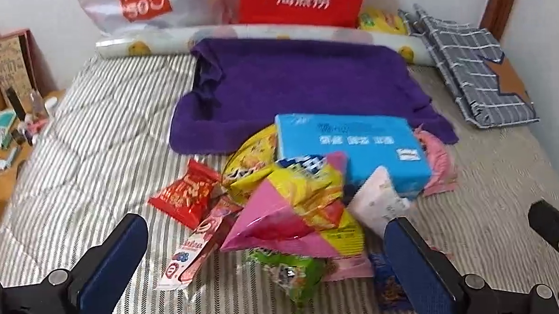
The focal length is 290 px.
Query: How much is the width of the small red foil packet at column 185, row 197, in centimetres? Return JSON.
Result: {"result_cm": 4.4}
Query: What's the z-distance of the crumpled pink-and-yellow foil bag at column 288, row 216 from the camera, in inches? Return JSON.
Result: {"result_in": 7.2}
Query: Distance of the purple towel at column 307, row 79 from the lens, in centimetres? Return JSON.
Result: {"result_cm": 43.9}
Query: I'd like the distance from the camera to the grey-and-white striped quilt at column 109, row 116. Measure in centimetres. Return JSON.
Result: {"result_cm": 36.2}
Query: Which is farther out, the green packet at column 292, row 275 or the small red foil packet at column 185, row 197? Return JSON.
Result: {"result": "small red foil packet"}
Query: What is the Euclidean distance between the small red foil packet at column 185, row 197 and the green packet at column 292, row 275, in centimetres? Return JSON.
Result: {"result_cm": 12.1}
